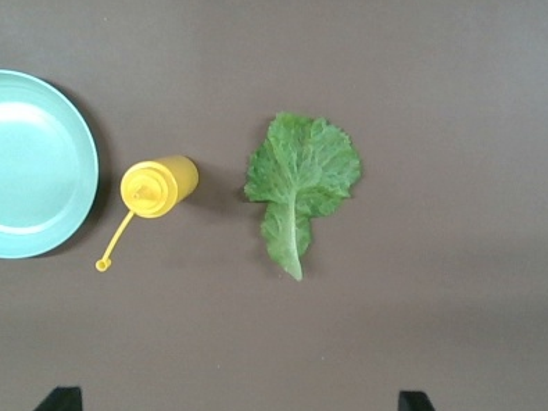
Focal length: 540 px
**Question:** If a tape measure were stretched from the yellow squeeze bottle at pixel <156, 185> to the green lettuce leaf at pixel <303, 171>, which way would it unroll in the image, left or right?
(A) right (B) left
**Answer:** (A) right

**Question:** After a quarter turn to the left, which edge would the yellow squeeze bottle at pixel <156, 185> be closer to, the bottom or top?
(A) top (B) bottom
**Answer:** (B) bottom

